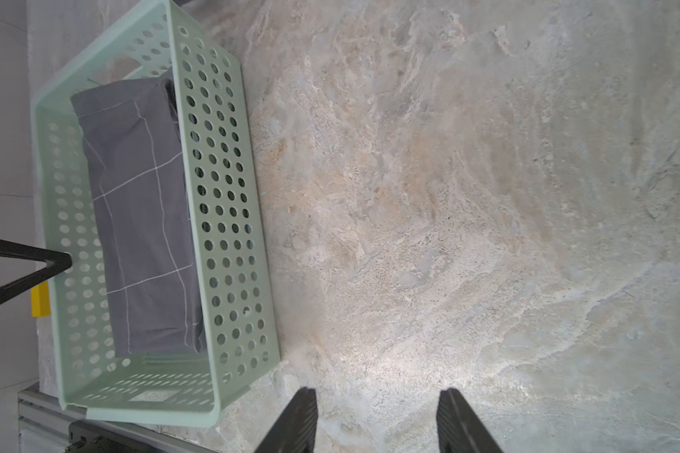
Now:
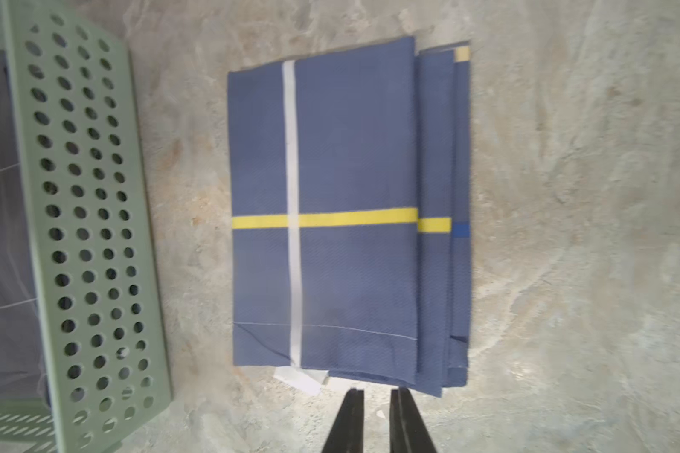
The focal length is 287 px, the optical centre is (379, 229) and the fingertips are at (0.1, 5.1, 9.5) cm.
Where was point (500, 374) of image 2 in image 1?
[569, 377]
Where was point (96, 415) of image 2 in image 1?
[233, 359]
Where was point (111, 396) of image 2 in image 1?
[241, 346]
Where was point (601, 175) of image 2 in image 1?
out of view
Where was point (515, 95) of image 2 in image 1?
[611, 109]
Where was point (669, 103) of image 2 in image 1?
out of view
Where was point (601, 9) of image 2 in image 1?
out of view
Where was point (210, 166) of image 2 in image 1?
[309, 163]
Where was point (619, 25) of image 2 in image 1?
out of view
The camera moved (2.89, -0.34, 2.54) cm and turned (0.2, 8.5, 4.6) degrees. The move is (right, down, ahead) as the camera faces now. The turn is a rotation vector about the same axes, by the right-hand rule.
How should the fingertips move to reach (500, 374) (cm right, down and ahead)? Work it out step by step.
Match in image 1: (569, 377)
Lens distortion: small
With the camera's turn undone = (569, 377) rotated by (-0.2, -8.5, -4.6) degrees = (523, 353)
Shift in x = 523 - 500 = 23 px
Pixels from centre = 523 - 379 = 144 px
Depth = (focal length × move right - pixels from centre × move ahead) / shift = (287 × 2.89 - 144 × 2.54) / 23 = (829.43 - 365.76) / 23 = 463.67 / 23 = 20.2 cm
Right of the camera ≈ 8.4 cm
Down from the camera ≈ 9.4 cm
Offset = (right, down, depth) - fingertips = (8.4, 9.4, 20.2) - (0.1, 5.1, 9.5) = (8.3, 4.3, 10.7) cm
Between the fingers? no
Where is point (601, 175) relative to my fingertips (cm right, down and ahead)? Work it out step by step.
Match in image 1: out of view, so can't triangulate
Estimated depth ≈ 17.7 cm
Right of the camera ≈ 13.7 cm
Down from the camera ≈ -3.1 cm
Offset = (right, down, depth) - fingertips = (13.7, -3.1, 17.7) - (0.1, 5.1, 9.5) = (13.6, -8.2, 8.2) cm
Between the fingers? no
